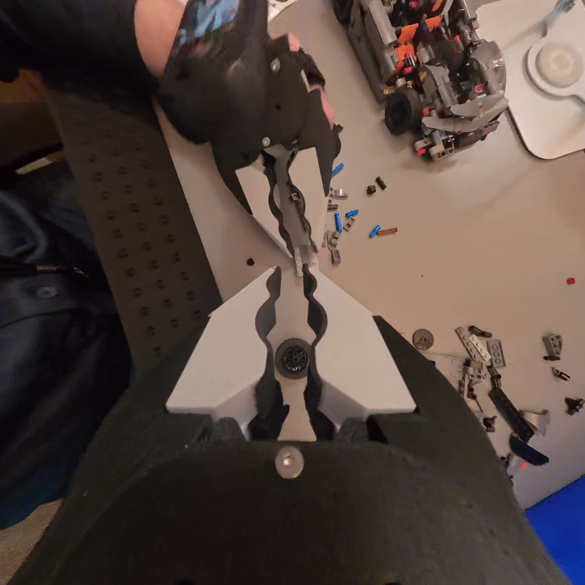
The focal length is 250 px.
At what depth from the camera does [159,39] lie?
0.682 feet

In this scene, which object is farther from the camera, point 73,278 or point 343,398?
point 73,278

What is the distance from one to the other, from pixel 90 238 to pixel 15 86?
460mm

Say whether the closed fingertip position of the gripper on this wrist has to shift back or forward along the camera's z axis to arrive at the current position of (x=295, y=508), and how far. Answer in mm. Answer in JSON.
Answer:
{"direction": "back", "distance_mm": 109}

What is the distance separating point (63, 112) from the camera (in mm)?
259

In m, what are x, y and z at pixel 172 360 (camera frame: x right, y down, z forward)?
(-0.037, 0.021, 0.076)

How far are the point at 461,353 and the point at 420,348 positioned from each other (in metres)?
0.05

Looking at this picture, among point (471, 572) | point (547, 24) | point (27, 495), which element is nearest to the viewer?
point (471, 572)

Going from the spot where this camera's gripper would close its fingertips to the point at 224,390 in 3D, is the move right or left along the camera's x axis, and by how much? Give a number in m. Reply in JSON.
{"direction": "left", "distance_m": 0.019}

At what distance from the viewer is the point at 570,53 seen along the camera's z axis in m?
0.32

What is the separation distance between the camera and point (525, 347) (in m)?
0.29

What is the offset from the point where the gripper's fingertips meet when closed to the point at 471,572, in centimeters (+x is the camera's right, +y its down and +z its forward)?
(2.7, 5.7, -11.5)

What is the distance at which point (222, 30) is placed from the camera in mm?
92

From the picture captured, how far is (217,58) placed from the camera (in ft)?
0.30

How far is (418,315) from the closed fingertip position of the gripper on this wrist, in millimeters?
202

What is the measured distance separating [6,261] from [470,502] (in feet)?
1.04

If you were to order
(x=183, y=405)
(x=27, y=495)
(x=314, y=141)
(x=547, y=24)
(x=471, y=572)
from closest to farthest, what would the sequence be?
(x=471, y=572) < (x=183, y=405) < (x=314, y=141) < (x=27, y=495) < (x=547, y=24)

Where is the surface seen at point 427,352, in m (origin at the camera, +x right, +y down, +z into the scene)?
(0.154, 0.069, 0.279)

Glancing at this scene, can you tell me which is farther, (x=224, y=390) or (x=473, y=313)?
(x=473, y=313)

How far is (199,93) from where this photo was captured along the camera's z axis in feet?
0.32

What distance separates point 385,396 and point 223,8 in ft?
0.49

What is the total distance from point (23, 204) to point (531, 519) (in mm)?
619

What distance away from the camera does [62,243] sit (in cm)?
25.7

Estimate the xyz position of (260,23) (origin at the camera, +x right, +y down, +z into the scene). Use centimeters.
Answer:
(-1.6, -13.7, 12.5)

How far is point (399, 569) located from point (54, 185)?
511 mm

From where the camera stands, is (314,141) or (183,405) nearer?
(183,405)

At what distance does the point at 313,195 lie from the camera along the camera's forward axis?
0.21 metres
